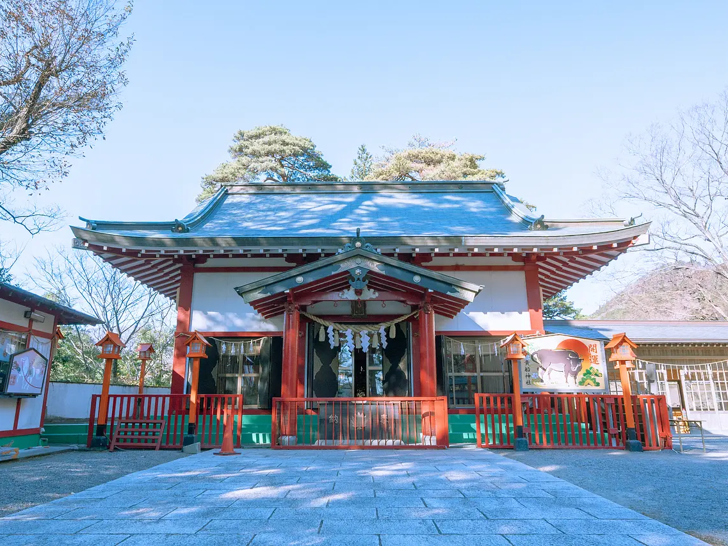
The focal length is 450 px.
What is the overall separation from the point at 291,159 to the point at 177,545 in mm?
27200

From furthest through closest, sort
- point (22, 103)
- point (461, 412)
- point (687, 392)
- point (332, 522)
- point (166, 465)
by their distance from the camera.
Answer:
point (687, 392)
point (22, 103)
point (461, 412)
point (166, 465)
point (332, 522)

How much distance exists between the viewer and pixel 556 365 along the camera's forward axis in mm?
8863

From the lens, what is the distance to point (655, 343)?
1471cm

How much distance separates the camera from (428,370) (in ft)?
29.0

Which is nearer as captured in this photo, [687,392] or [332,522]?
[332,522]

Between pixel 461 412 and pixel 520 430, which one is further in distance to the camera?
pixel 461 412

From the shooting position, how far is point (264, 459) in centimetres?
692

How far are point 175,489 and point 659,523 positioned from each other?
4571mm

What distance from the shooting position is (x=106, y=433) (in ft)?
29.1

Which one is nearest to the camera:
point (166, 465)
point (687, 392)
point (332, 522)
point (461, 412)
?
point (332, 522)

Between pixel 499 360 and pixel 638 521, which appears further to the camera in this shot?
pixel 499 360

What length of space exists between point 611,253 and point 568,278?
76.7 inches

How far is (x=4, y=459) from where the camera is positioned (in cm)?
737

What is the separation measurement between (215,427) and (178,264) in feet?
12.9

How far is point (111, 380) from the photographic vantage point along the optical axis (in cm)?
1945

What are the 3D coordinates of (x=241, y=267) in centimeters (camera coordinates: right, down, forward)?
(-295, -13, 1085)

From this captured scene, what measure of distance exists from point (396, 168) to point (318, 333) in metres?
19.7

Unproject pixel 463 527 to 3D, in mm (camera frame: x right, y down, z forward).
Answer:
(784, 1999, 3568)

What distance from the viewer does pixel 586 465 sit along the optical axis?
21.3 feet

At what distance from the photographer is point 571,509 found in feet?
13.3

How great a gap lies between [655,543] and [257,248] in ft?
26.8

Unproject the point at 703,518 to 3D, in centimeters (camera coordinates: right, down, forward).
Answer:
(288, 208, 388)
